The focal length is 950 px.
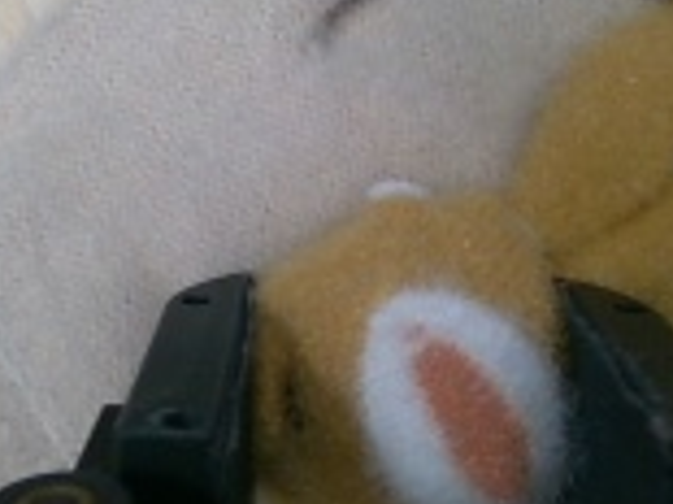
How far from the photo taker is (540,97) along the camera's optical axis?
0.12 metres

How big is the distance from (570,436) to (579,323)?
0.01 metres

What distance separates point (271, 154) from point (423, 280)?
43 mm

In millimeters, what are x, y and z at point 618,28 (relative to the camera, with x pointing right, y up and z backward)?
(32, 26, -110)

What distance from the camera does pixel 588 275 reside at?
0.09m

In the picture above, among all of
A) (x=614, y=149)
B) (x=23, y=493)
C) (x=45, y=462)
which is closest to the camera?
(x=23, y=493)

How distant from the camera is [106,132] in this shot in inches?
4.76

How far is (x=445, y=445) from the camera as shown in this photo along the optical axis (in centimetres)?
7.8

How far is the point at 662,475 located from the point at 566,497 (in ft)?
0.06

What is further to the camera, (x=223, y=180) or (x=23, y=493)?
(x=223, y=180)

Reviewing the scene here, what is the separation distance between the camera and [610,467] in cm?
7.7

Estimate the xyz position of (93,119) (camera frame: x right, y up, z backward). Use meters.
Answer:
(-0.031, 0.017, -0.121)

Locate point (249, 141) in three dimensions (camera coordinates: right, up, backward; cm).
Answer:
(-1.1, 1.4, -12.0)

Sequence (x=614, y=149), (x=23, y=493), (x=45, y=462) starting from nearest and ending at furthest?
(x=23, y=493) → (x=614, y=149) → (x=45, y=462)

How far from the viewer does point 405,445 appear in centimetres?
7.9

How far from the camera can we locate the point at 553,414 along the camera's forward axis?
8.3cm

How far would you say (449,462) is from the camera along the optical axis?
7.8 cm

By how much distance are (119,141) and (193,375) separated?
5.3cm

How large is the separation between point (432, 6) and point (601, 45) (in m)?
0.02

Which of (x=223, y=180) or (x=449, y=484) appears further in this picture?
(x=223, y=180)

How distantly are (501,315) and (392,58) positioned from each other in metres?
0.05

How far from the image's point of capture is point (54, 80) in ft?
0.40
